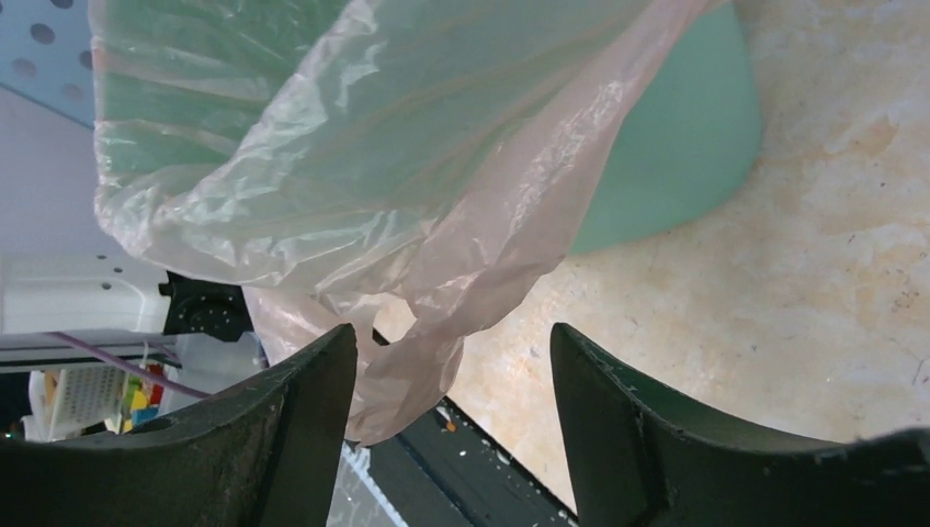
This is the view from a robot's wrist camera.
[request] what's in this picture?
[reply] a thin, see-through pinkish plastic bag draped over something green, with two dark gripper fingers in front of it.
[request] how far from the hanging trash bag @ (439,276) are the gripper tips right now
[reply] 24 millimeters
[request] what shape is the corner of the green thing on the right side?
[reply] it's smoothly rounded.
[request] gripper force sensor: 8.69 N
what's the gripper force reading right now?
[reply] 8.69 N
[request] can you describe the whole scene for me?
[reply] two black gripper fingers reach in from the bottom toward a thin pinkish plastic bag that hangs over a pale green object. there's a worn, stained beige surface on the right. on the left there are white and bluish items, a purple cable and some small colorful things.
